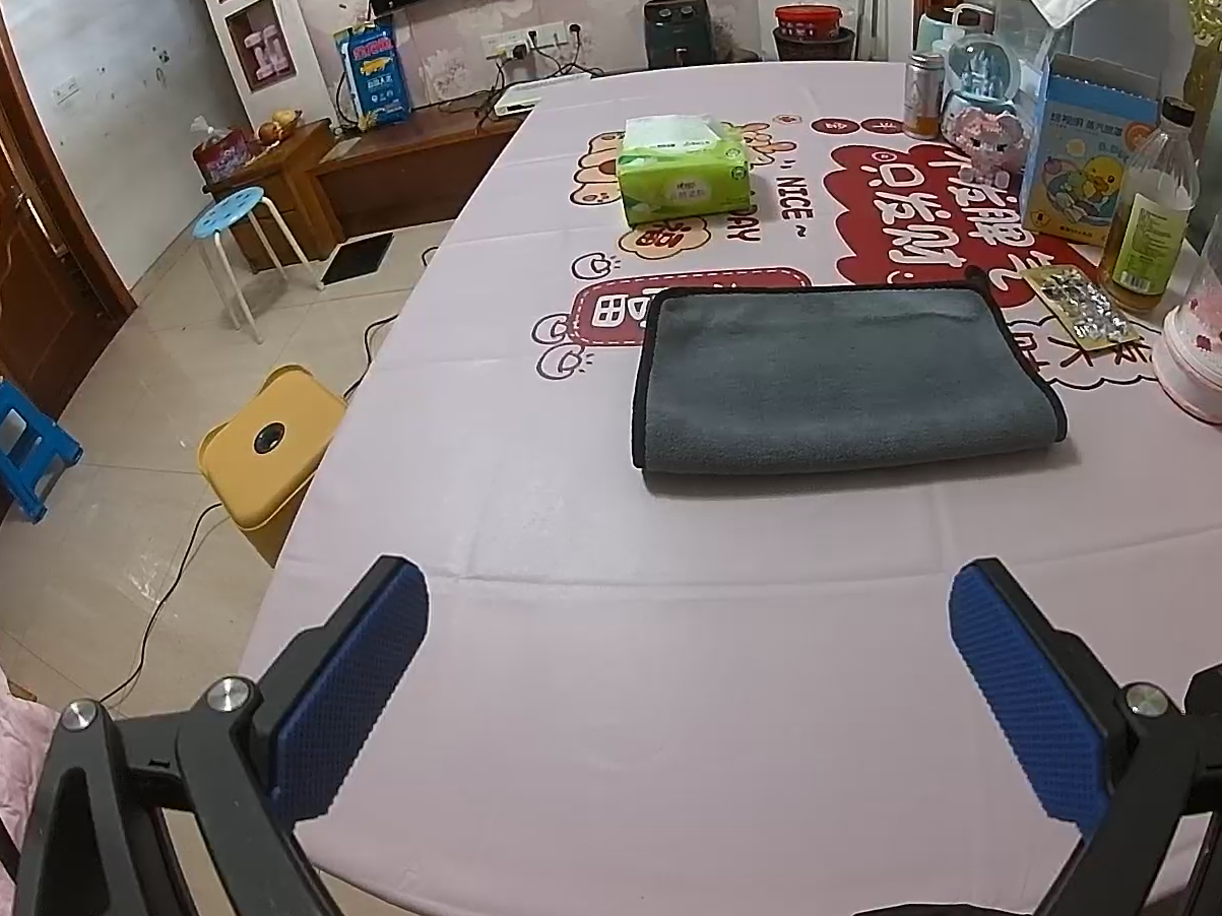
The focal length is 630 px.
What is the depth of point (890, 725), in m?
0.284
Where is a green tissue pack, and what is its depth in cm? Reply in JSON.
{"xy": [683, 184], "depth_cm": 61.5}
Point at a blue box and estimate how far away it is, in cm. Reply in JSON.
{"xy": [1087, 155], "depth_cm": 48.9}
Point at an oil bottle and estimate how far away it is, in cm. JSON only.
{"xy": [1150, 211], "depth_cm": 40.7}
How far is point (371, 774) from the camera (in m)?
0.283
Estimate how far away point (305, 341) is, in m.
1.889
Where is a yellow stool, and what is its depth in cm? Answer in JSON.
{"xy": [270, 445], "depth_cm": 91.0}
